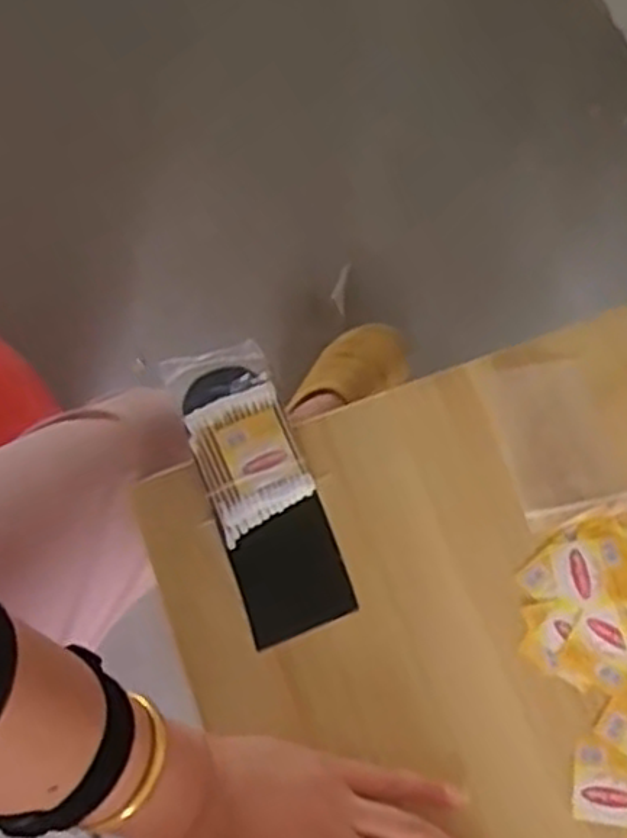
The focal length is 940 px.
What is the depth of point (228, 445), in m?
0.556
